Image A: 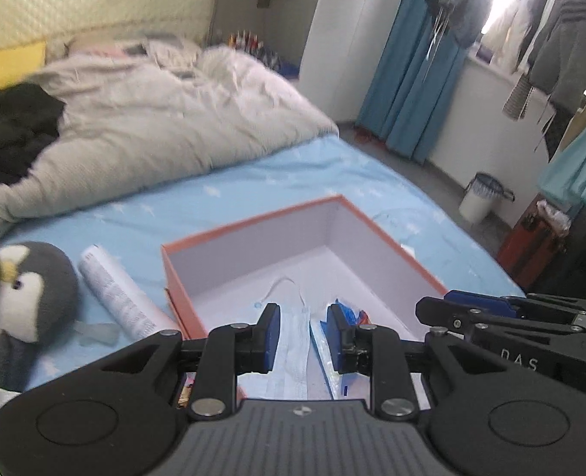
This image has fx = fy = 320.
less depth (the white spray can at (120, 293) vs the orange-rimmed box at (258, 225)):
the white spray can
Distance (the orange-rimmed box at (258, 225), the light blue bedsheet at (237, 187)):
24 centimetres
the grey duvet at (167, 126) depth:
62 centimetres
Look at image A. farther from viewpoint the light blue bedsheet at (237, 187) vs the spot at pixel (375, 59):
the spot at pixel (375, 59)
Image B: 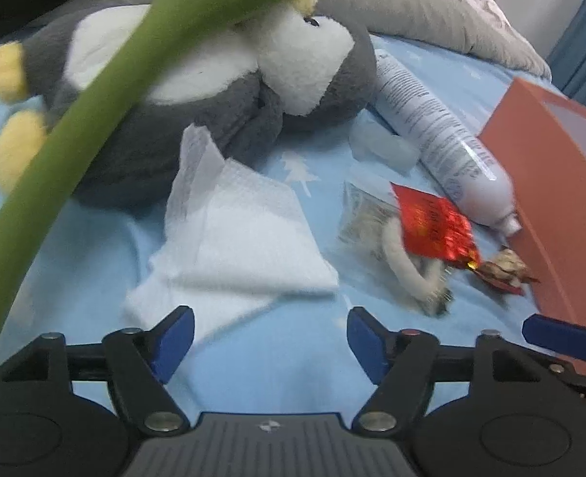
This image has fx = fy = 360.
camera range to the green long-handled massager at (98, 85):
16 centimetres
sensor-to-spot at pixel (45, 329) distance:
17 centimetres
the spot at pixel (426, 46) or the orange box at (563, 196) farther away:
the spot at pixel (426, 46)
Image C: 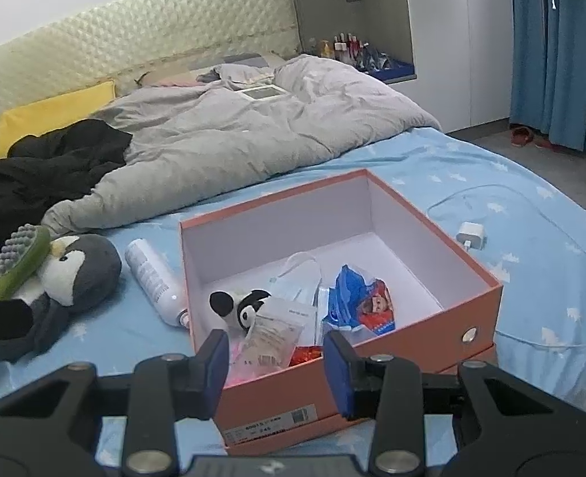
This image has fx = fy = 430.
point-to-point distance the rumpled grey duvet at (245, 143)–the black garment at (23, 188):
52 centimetres
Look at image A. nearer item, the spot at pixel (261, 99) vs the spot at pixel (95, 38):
the spot at pixel (261, 99)
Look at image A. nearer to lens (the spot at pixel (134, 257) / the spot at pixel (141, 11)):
the spot at pixel (134, 257)
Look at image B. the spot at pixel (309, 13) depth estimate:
25 centimetres
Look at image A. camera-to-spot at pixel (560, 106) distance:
62 centimetres
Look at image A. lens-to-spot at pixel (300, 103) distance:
104 centimetres
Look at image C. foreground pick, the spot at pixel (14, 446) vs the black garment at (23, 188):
the spot at pixel (14, 446)
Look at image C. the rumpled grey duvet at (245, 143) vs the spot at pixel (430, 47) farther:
the spot at pixel (430, 47)
